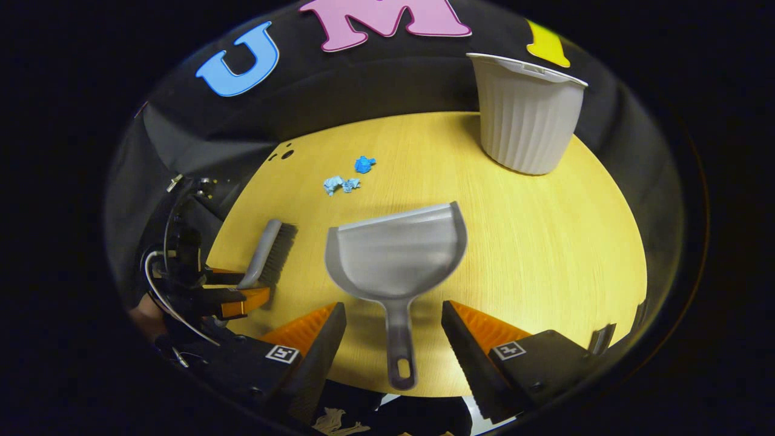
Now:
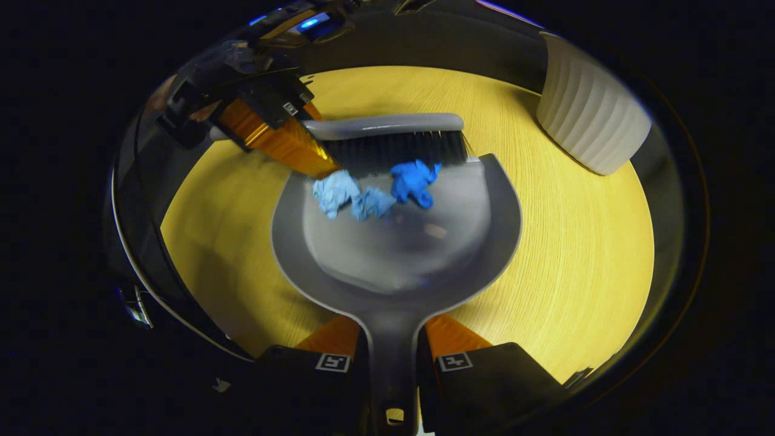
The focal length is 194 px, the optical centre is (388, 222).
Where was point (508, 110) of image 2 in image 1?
[459, 147]
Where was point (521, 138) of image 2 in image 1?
[472, 172]
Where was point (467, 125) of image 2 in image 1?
[428, 175]
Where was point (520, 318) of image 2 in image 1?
[500, 301]
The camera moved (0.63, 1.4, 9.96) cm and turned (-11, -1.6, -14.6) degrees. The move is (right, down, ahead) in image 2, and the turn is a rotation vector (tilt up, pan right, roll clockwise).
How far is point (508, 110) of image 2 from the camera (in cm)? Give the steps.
Same point in image 1: (459, 147)
Lens distortion: too large to triangulate
Depth by eye ≈ 24.0 cm
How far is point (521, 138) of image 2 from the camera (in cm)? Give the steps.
Same point in image 1: (472, 172)
Lens distortion: too large to triangulate
Depth by eye ≈ 20.7 cm
